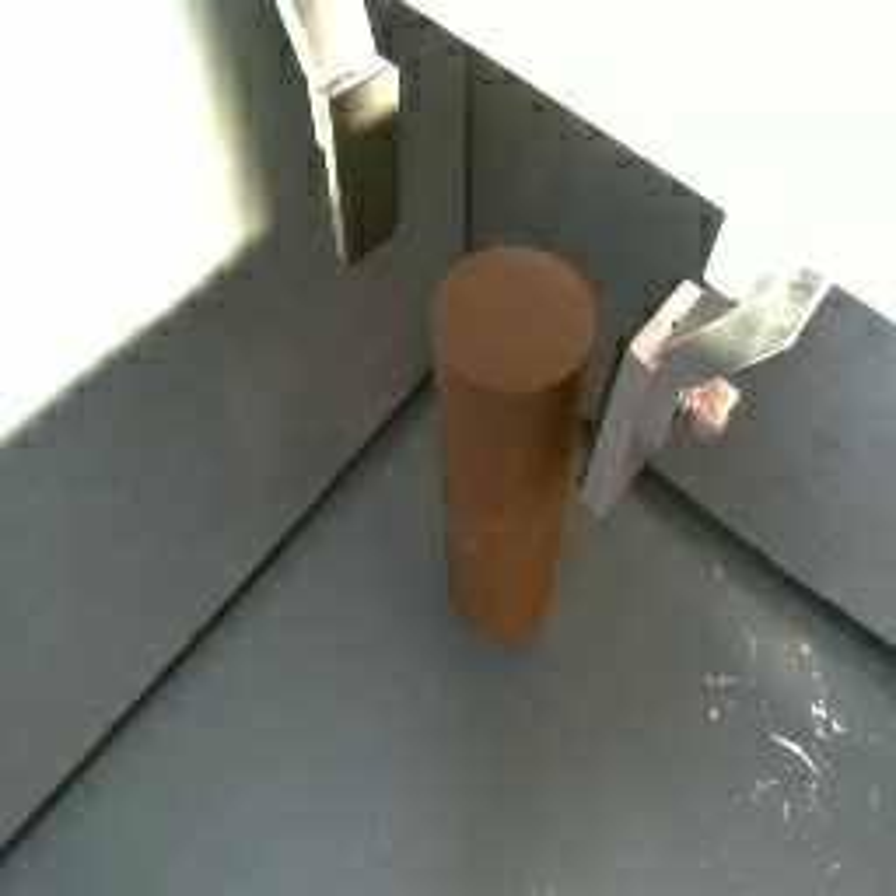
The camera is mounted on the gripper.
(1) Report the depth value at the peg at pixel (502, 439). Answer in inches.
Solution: The camera is 5.2 inches from the peg at pixel (502, 439).
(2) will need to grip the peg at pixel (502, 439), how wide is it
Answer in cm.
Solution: Approximately 3.5 centimeters.
